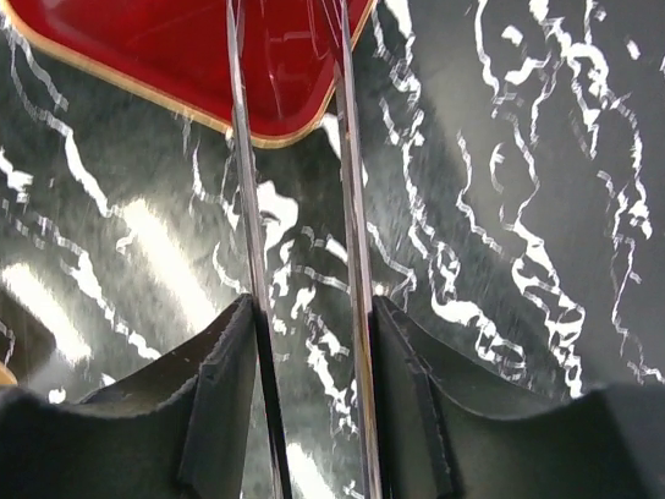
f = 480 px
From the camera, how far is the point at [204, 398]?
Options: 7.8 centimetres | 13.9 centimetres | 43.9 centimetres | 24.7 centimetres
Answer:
7.8 centimetres
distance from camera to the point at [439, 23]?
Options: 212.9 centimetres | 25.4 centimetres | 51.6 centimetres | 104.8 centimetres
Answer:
25.4 centimetres
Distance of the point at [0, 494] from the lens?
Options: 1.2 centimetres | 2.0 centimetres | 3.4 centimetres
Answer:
3.4 centimetres
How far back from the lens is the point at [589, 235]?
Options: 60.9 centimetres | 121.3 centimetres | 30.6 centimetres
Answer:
30.6 centimetres
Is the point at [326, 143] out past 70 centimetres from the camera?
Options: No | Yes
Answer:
No
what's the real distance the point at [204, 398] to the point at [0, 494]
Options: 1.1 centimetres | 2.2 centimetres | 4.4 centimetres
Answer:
4.4 centimetres
